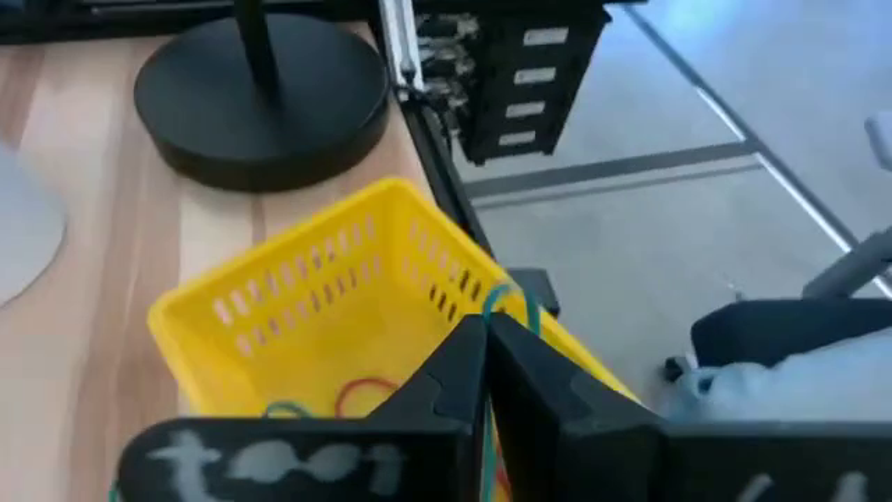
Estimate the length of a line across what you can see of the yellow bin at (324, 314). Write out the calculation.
Physical size ≈ 11.3 cm
Edge pixels: (186, 396), (473, 243)
Size in pixels = sqrt((473 - 186)^2 + (396 - 243)^2) = 325 px
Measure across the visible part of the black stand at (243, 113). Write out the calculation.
Physical size ≈ 15.1 cm
Edge pixels: (166, 160), (363, 41)
Size in pixels = sqrt((363 - 166)^2 + (160 - 41)^2) = 230 px
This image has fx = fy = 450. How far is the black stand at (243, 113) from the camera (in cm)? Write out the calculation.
Distance = focal length * physical size / size in pixels = 450 * 15.1 / 230 = 29.5 cm
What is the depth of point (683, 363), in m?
1.051
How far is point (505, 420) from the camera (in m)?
0.087
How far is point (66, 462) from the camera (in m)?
0.176
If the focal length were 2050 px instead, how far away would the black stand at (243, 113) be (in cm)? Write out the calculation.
Distance = focal length * physical size / size in pixels = 2050 * 15.1 / 230 = 134.6 cm
